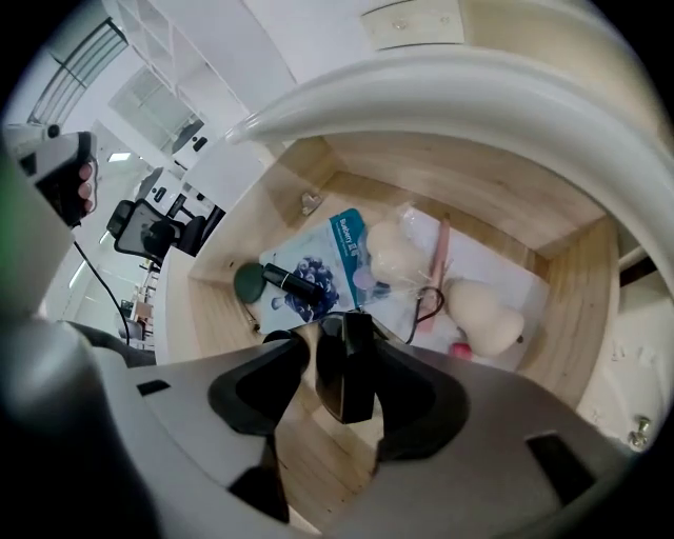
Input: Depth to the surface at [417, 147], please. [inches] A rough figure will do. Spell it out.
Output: four inches
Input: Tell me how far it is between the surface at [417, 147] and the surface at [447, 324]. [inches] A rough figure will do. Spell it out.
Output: six inches
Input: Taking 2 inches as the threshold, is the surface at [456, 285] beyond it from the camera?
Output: yes
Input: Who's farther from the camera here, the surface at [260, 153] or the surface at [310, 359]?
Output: the surface at [260, 153]
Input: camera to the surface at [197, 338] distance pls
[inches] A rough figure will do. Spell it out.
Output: four inches
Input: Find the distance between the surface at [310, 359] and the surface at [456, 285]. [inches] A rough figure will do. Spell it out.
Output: six inches
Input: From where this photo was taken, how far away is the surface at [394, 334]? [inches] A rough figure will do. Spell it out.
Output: five inches
